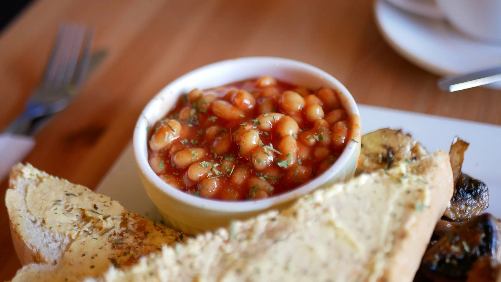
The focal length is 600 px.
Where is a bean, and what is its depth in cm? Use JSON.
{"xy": [227, 110], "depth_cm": 24.0}
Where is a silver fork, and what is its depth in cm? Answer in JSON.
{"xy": [57, 78], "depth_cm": 34.4}
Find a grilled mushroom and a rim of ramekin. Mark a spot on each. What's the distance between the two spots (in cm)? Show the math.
Grilled mushroom: pixel (387, 149), depth ≈ 23.7 cm
Rim of ramekin: pixel (243, 203), depth ≈ 20.7 cm
Offset in the image plane ≈ 5.9 cm
Depth offset = 23.7 - 20.7 = 3.0 cm
Total distance = √(offset in the image plane² + depth offset²) = √(5.9² + 3.0²) = 6.6 cm
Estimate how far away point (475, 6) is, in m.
0.28
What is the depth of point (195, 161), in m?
0.23
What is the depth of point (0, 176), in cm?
30.1
